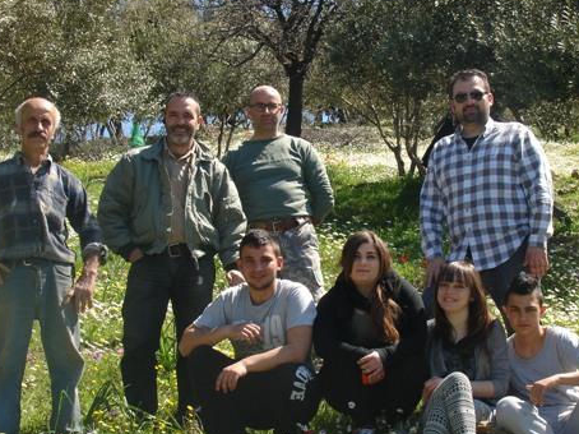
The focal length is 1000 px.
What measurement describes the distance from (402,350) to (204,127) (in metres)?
29.1

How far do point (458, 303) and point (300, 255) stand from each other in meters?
1.53

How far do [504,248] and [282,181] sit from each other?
1.66m

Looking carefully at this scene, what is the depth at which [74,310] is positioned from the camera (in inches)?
248

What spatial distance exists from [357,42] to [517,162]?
12968mm

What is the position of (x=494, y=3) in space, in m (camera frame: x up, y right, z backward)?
(3.65, 3.50, -17.17)

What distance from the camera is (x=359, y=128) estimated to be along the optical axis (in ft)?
122

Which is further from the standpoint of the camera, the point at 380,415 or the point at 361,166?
the point at 361,166

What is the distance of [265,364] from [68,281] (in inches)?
55.3

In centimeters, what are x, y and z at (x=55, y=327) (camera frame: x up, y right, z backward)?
(-69, -146, -620)

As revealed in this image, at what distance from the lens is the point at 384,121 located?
31.2 metres

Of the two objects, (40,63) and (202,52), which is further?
(202,52)

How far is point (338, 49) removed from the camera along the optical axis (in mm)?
19399

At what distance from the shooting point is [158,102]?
28.5 metres

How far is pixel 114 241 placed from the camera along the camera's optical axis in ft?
21.4

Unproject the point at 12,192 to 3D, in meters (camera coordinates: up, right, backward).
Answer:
(0.15, -1.70, -6.12)

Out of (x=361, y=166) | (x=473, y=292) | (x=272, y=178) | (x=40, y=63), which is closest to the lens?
(x=473, y=292)

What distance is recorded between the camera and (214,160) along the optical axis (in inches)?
266

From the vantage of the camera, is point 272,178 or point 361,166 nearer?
point 272,178

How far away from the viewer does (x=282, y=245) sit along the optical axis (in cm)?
709

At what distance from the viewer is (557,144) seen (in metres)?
31.8

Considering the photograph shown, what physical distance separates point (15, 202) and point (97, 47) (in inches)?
535

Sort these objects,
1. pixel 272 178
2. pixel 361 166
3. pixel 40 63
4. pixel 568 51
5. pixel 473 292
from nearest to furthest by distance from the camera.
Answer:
pixel 473 292 → pixel 272 178 → pixel 568 51 → pixel 40 63 → pixel 361 166
